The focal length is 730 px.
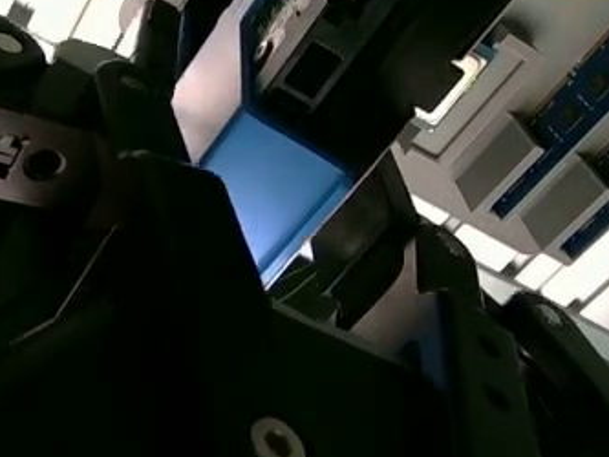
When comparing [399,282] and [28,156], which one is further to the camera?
[399,282]

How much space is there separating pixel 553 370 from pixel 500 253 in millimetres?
225

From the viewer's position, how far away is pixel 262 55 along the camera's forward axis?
0.118 metres

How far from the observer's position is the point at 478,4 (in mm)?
104

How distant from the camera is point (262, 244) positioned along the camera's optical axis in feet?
0.398

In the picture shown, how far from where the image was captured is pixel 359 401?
0.085m

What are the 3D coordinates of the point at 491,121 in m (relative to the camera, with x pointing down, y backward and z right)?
(-0.041, -0.287, 0.071)

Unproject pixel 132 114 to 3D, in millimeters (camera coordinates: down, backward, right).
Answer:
(-17, -104, -25)

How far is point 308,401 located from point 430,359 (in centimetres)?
2.9

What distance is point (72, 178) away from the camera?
105 mm

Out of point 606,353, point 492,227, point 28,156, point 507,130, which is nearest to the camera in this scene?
point 28,156

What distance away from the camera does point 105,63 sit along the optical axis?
11.4 cm

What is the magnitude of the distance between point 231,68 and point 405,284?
0.045 m

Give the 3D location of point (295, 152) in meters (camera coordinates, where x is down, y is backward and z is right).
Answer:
(-0.012, -0.112, -0.002)

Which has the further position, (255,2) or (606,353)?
(606,353)

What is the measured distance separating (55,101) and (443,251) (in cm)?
6.9

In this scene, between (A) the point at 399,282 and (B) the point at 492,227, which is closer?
(A) the point at 399,282

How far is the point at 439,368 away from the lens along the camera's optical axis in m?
0.095

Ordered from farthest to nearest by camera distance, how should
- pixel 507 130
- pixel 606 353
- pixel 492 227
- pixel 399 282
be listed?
pixel 606 353, pixel 492 227, pixel 507 130, pixel 399 282

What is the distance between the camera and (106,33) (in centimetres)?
25.7

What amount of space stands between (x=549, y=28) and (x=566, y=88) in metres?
0.024

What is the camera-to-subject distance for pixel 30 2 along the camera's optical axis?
0.807 ft
